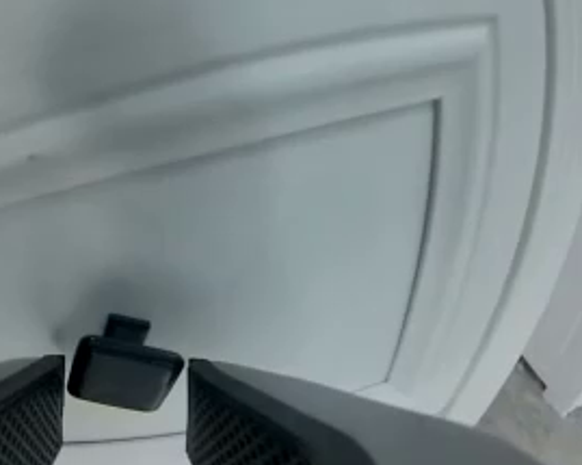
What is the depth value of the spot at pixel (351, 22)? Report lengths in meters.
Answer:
0.082
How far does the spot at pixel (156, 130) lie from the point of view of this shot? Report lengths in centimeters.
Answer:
7.8
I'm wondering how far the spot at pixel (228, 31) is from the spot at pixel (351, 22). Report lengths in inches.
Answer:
1.3
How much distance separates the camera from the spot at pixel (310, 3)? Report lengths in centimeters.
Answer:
7.4
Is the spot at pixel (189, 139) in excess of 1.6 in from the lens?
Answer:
yes
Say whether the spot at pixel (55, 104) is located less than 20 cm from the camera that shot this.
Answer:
yes
